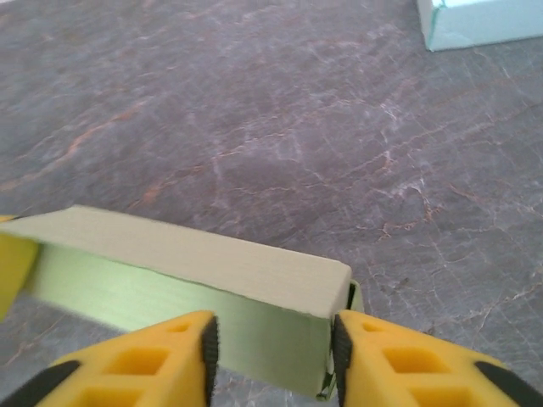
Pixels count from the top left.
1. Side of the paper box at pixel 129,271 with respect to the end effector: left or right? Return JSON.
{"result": "left"}
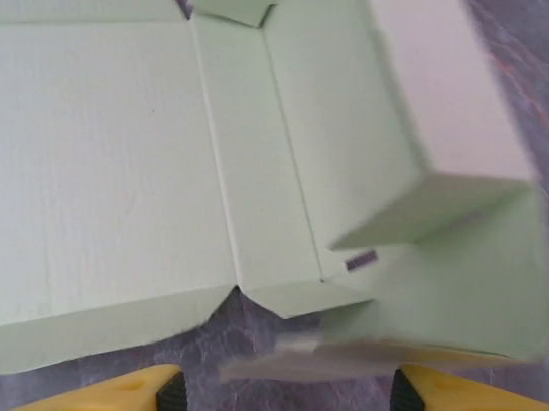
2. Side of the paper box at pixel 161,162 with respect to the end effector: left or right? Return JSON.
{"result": "left"}
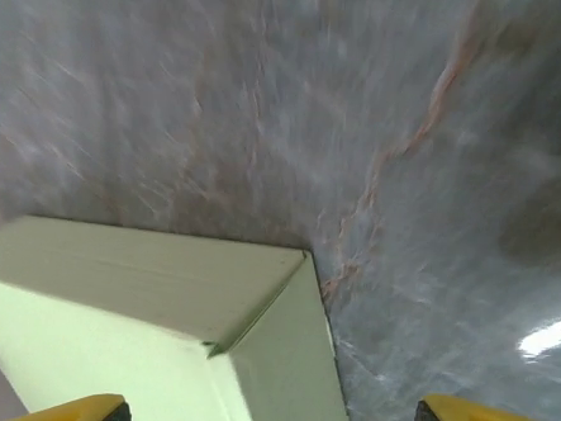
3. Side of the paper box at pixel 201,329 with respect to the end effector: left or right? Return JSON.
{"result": "left"}
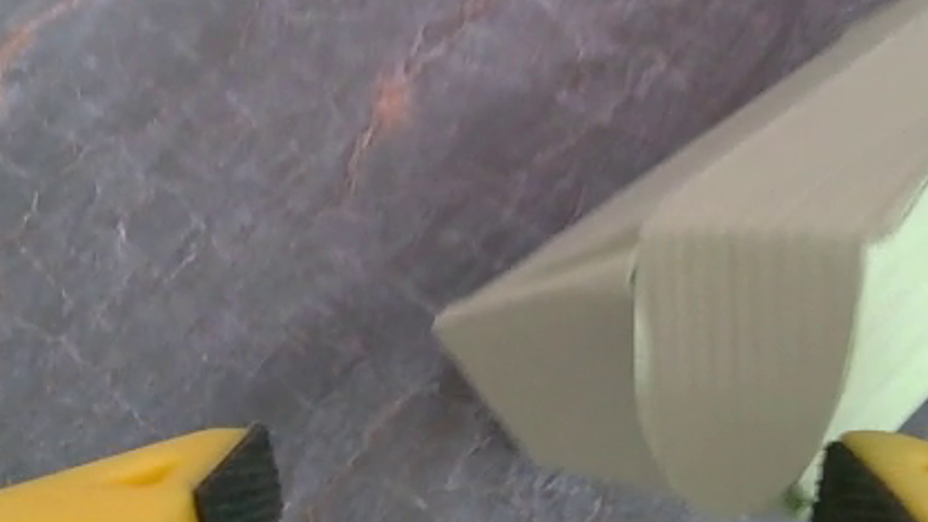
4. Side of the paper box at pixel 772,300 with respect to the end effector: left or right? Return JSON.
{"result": "right"}
